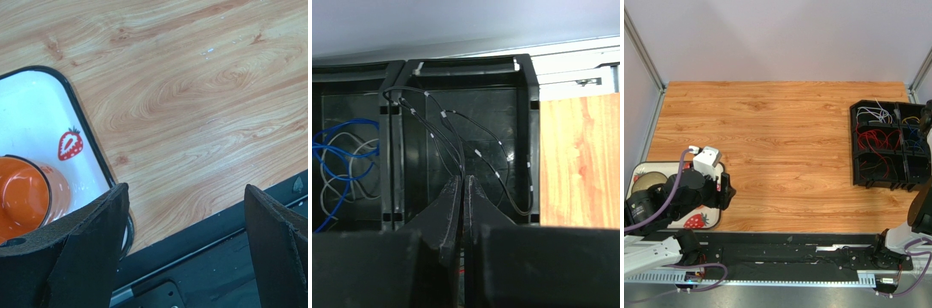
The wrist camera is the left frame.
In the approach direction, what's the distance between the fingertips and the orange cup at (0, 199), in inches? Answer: About 3.3 inches.
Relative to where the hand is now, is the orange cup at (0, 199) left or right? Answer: Left.
